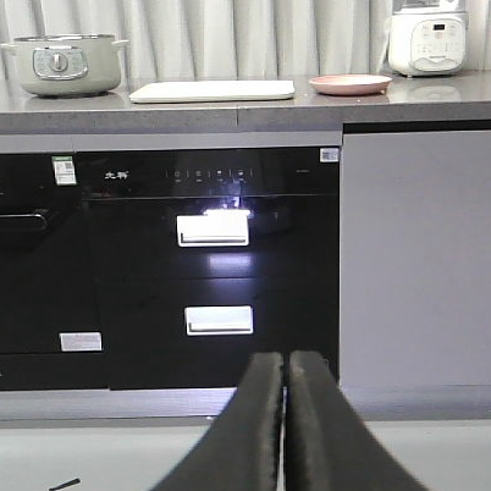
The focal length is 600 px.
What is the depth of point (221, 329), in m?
1.500
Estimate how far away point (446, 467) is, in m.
1.423
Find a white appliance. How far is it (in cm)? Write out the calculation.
Pixel: (426, 45)
Opposite edges: (391, 23), (467, 23)
Apparent span = 467 - 391 = 76 px
Real span ≈ 20.4 cm
Distance from the camera = focal length · real span / apparent span = 600 · 20.4 / 76 = 161.1 cm
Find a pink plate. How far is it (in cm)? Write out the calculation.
Pixel: (345, 87)
Opposite edges: (312, 84), (389, 84)
Apparent span = 389 - 312 = 77 px
Real span ≈ 17.7 cm
Distance from the camera = focal length · real span / apparent span = 600 · 17.7 / 77 = 137.9 cm
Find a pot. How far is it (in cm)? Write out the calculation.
Pixel: (55, 64)
Opposite edges: (64, 36), (64, 95)
Apparent span = 95 - 36 = 59 px
Real span ≈ 13.5 cm
Distance from the camera = focal length · real span / apparent span = 600 · 13.5 / 59 = 137.3 cm
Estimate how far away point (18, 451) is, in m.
1.531
